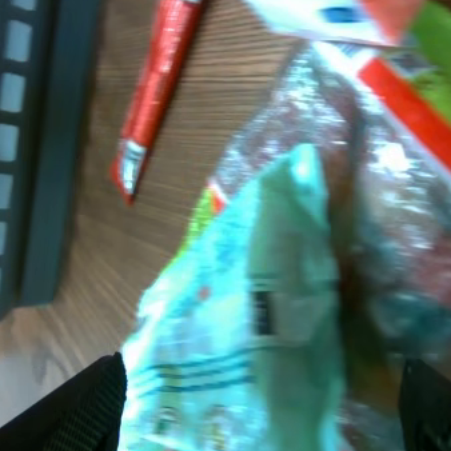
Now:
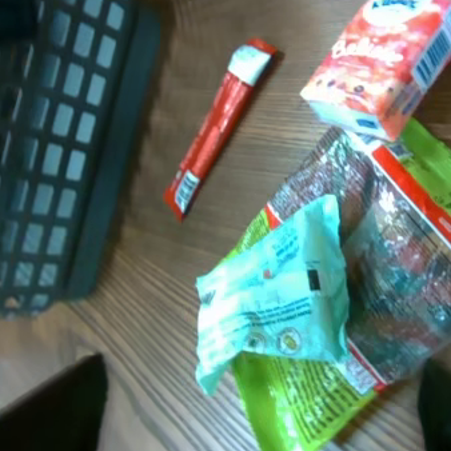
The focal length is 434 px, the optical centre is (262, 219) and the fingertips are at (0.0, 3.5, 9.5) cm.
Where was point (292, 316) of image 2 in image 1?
[225, 383]
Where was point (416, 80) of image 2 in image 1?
out of view
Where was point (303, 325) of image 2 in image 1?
[240, 405]
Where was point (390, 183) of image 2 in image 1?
[393, 127]
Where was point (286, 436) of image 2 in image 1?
out of view
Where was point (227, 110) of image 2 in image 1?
[167, 44]
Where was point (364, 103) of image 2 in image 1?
out of view
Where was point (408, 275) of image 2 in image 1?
[435, 312]
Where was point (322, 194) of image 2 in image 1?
[286, 152]
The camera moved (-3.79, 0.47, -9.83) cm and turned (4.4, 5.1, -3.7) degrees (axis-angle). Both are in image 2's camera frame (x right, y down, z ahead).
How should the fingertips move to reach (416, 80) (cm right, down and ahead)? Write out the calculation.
In image 1: out of view, so can't triangulate
Estimated depth: about 20.4 cm
Right of the camera = (x - centre x) * depth / focal length = (416 - 262) * 20.4 / 434 = 7.2 cm
Down from the camera = (y - centre y) * depth / focal length = (80 - 219) * 20.4 / 434 = -6.5 cm
From the fingertips = (right, down, depth) - fingertips = (7.2, -6.5, 20.4) - (0.0, 3.5, 9.5) = (7.2, -10.0, 10.9) cm
Between the fingers? no
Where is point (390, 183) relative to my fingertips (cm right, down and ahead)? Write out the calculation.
In image 1: (393, 127)
Lens distortion: small
Without the rotation = (393, 127) rotated by (-4.4, -5.1, 3.7) degrees = (355, 170)
Disparity in x = 355 - 390 = -35 px
Pixels from centre = 355 - 262 = 93 px
Depth = (focal length * move right - pixels from centre * move ahead) / disparity = (434 * (-3.79) - 93 * (-9.83)) / (-35) = (-1644.86 - (-914.19)) / (-35) = -730.67 / (-35) = 20.9 cm
Right of the camera = (x - centre x) * depth / focal length = (390 - 262) * 20.9 / 434 = 6.2 cm
Down from the camera = (y - centre y) * depth / focal length = (183 - 219) * 20.9 / 434 = -1.7 cm
From the fingertips = (right, down, depth) - fingertips = (6.2, -1.7, 20.9) - (0.0, 3.5, 9.5) = (6.2, -5.2, 11.4) cm
Between the fingers? no
